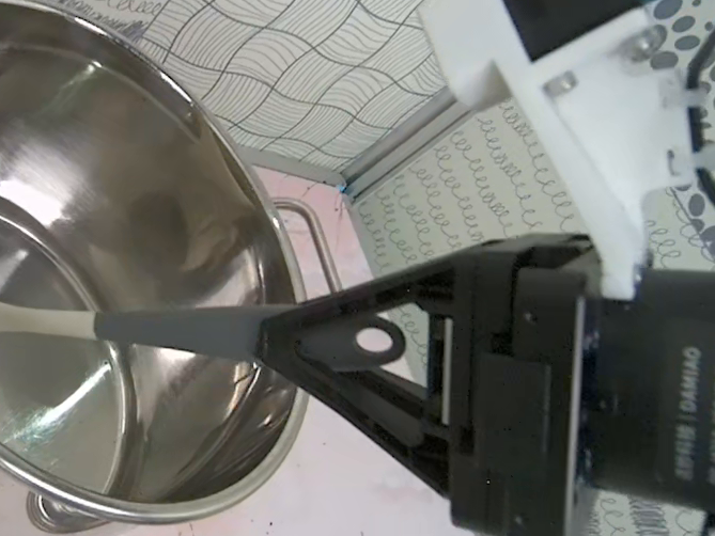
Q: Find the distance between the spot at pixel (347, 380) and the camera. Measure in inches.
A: 9.8 inches
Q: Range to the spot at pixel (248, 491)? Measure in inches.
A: 12.1 inches
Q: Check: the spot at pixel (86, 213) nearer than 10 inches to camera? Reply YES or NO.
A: NO
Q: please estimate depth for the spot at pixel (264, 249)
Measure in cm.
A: 43.4 centimeters
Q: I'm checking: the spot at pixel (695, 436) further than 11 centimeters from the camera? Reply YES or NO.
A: YES
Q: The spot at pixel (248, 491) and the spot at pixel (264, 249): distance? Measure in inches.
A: 6.4 inches
